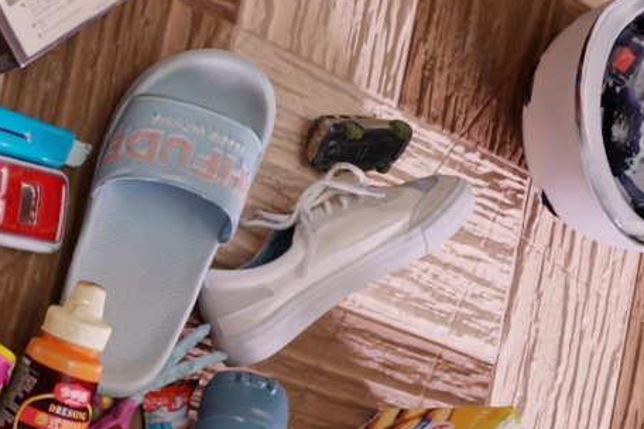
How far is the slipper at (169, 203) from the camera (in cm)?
83.7
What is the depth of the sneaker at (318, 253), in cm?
93.5
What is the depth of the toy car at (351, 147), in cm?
97.2
